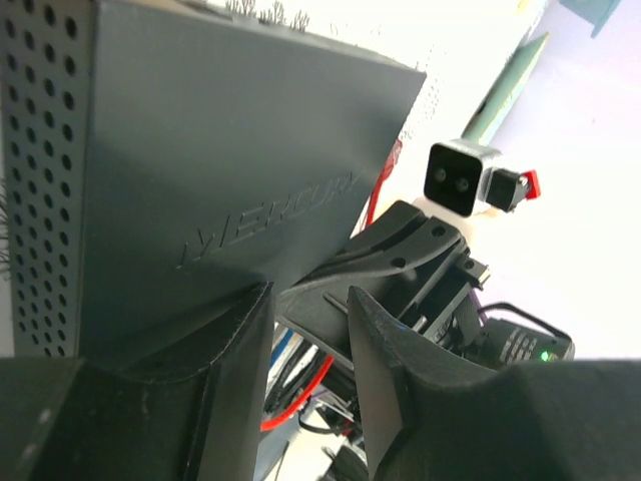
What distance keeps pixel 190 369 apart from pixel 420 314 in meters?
0.177

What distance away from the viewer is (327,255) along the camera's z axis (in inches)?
8.01

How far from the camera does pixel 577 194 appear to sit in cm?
64.8

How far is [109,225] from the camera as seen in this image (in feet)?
0.236

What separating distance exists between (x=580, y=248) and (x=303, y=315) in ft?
2.142

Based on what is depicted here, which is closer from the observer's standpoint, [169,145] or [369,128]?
[169,145]

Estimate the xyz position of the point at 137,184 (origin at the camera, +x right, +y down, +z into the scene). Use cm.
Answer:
(-3.2, -1.1, 7.2)

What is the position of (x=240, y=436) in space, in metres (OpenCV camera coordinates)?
(-0.016, 0.042, 0.085)

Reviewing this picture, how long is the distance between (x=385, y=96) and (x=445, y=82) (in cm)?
19.6

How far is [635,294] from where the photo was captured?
638 millimetres

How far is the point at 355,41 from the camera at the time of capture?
6.27 inches

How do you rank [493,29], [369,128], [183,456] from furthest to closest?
1. [493,29]
2. [369,128]
3. [183,456]

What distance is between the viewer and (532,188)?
0.241 meters

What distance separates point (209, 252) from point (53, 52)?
0.058m

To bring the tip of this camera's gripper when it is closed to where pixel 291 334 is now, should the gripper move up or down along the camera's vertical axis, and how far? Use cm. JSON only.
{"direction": "down", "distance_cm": 5.7}

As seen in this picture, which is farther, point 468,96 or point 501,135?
point 501,135

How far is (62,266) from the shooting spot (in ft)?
0.241

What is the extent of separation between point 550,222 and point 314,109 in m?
0.697

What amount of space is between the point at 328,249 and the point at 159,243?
0.389 ft

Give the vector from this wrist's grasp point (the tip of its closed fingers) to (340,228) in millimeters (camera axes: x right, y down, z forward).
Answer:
(15, -26, 48)

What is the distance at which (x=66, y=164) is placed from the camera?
64mm

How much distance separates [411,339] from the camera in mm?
90

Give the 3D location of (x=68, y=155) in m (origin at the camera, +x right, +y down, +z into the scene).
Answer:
(-0.039, -0.014, 0.062)

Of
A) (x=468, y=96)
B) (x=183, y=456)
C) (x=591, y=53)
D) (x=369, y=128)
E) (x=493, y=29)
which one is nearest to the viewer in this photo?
(x=183, y=456)

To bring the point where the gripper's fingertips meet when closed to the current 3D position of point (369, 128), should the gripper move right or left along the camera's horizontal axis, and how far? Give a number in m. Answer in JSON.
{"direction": "right", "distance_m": 0.024}

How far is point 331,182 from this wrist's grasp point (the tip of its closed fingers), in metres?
0.042

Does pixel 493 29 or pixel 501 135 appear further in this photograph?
pixel 501 135
